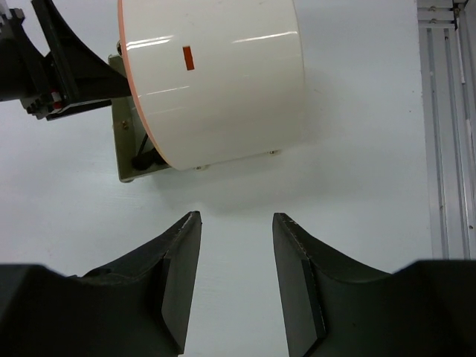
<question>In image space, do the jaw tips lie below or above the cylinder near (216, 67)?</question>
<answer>below</answer>
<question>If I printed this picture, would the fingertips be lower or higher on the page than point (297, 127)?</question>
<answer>lower</answer>
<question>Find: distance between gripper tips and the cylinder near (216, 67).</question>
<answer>about 7 in</answer>
